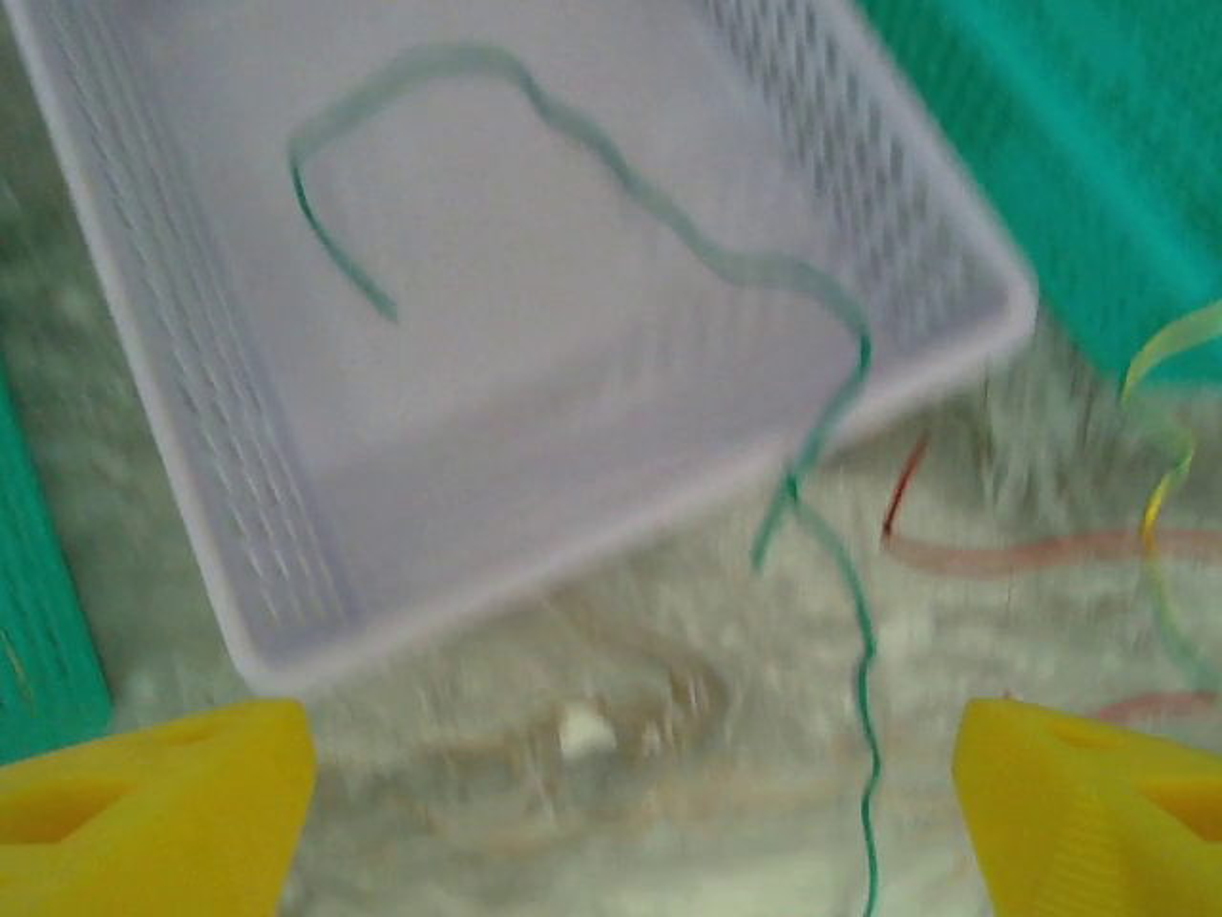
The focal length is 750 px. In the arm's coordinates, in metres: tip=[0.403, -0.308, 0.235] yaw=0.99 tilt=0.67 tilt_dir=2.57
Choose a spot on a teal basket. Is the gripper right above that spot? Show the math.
Teal basket: pixel (1117, 224)
Spot straight below the gripper: (635, 667)
Gap right in the image ≈ 0.144 m
Gap up in the image ≈ 0.129 m
Image right, in the arm's axes = (cos(yaw), sin(yaw)) = (cos(0.99), sin(0.99)) = (0.549, 0.836)
Image up, in the arm's axes = (-sin(yaw), cos(yaw)) = (-0.836, 0.549)
Move = gap right × image right + gap up × image up = 0.144 × (0.549, 0.836) + 0.129 × (-0.836, 0.549) = (-0.029, 0.191) m
Target = tip + move = (0.403, -0.308) + (-0.029, 0.191) = (0.374, -0.117) m
Distance to move = √((-0.029)² + 0.191²) = 0.193 m
Lined up (within 0.02 m)? 0.193 ≥ 0.02, so no
